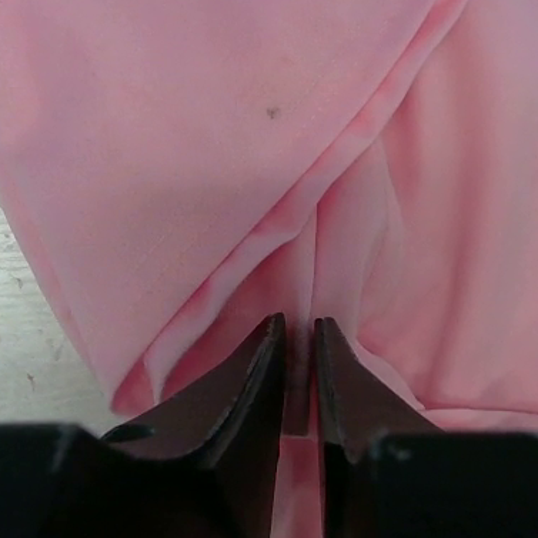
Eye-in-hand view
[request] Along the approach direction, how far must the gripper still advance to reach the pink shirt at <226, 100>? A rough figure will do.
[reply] 0.06 meters
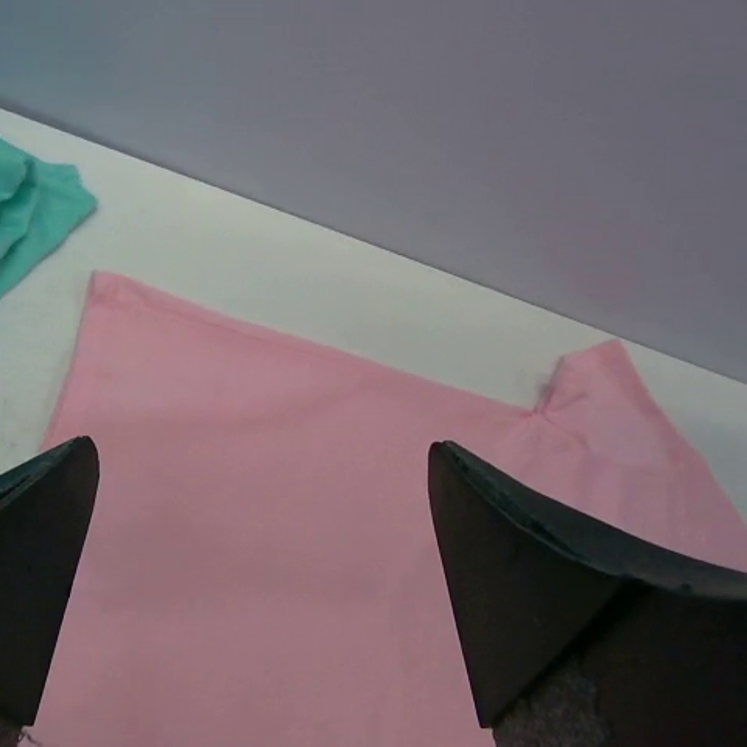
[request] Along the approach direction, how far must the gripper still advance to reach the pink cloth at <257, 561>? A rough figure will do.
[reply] 0.06 meters
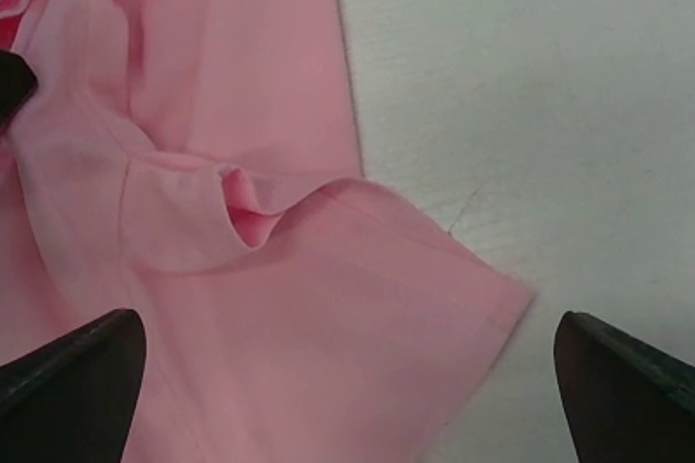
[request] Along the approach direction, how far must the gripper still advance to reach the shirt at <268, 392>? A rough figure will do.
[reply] 0.04 meters
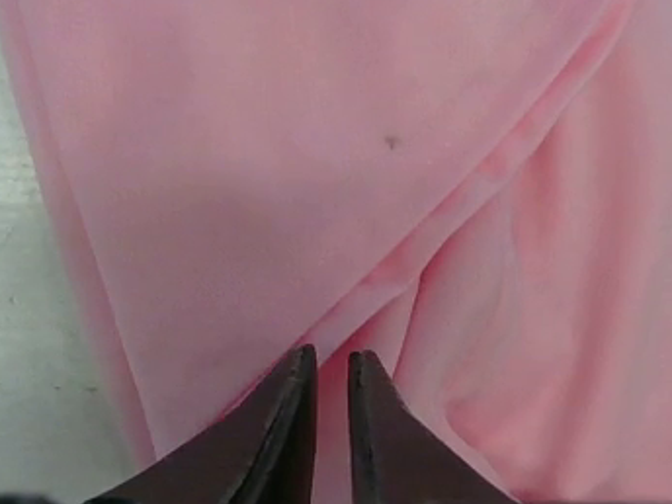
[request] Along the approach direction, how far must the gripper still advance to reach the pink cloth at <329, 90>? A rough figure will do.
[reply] 0.08 meters
